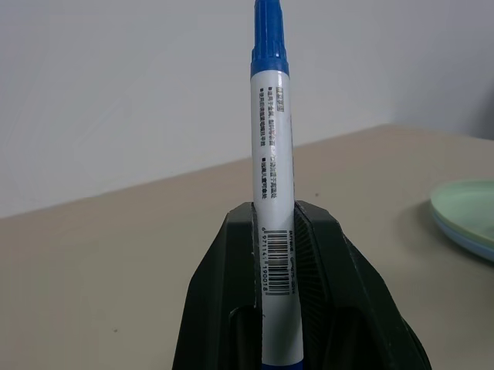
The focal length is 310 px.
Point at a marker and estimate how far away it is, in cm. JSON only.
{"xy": [270, 76], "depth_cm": 9.4}
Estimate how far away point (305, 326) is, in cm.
7.2
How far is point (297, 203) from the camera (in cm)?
9.1
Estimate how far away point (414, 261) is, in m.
0.329
